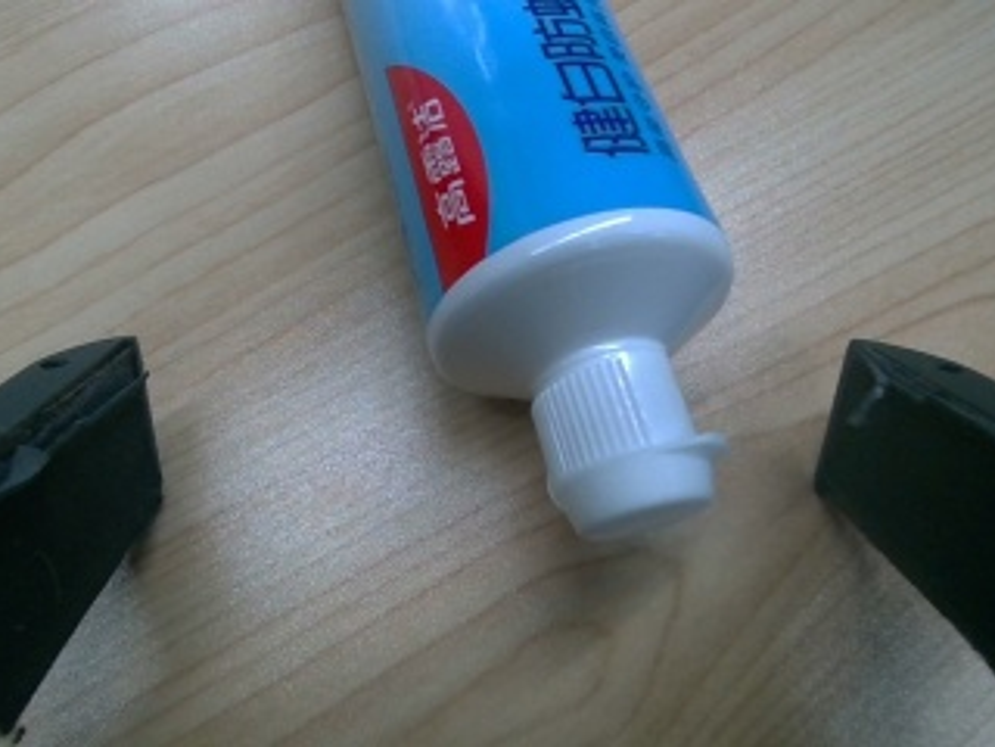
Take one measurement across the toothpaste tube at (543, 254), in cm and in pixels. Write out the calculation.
True size ≈ 3.3 cm
Endpoints: (420, 285), (710, 213)
Size in pixels = √((710 − 420)² + (285 − 213)²) = 299 px
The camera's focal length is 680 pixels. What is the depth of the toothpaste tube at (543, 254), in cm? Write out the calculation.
Distance from the camera = focal length × true size / size in pixels = 680 × 3.3 / 299 = 7.5 cm
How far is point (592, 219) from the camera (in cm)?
6.9
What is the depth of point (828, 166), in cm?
11.9
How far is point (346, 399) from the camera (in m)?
0.101
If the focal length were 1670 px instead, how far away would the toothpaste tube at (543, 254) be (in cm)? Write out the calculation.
Distance from the camera = focal length × true size / size in pixels = 1670 × 3.3 / 299 = 18.4 cm
